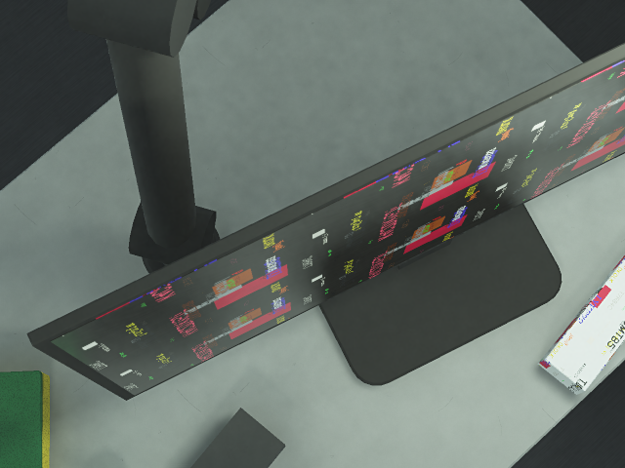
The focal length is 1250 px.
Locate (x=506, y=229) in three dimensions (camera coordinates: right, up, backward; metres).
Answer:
(0.185, 0.004, -1.196)

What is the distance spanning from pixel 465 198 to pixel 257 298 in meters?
0.172

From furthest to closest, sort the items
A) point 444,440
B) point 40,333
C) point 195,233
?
point 444,440 → point 195,233 → point 40,333

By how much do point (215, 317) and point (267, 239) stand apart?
0.174 metres

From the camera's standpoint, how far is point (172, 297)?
0.760 meters

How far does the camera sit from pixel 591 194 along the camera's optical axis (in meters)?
1.214

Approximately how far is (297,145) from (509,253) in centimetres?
23.0

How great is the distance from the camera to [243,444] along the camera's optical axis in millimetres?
1122

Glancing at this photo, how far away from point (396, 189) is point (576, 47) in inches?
48.88

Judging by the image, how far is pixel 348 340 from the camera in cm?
117.3

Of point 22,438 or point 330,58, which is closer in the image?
point 22,438

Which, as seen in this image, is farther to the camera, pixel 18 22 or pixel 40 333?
pixel 18 22

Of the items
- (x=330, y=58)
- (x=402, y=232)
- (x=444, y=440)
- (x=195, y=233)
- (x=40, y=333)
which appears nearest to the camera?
(x=40, y=333)

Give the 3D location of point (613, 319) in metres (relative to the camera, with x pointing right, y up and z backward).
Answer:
(0.276, -0.078, -1.149)

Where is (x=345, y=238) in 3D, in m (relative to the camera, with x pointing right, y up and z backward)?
(0.022, -0.003, -0.850)

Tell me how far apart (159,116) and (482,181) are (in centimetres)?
23.7

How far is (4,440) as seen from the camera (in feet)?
3.687

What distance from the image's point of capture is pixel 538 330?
1186mm

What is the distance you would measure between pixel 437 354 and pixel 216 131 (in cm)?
30.6

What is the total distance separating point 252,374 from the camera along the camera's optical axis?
117.6 centimetres

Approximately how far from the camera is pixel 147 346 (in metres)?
0.874

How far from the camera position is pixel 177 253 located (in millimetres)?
1075

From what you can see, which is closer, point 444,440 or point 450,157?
point 450,157
